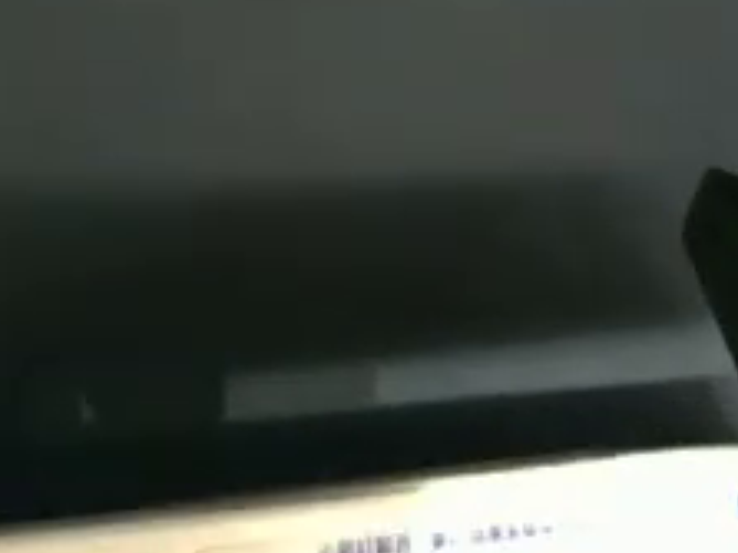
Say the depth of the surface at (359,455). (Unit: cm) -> 22.1 cm
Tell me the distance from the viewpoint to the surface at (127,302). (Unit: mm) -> 212 mm
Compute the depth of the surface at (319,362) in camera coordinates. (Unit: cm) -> 22.4 cm
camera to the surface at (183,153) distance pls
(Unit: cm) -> 22.6 cm
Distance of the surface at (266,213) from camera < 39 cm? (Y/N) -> Y
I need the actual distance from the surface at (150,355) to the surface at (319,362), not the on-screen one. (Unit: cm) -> 3.5 cm
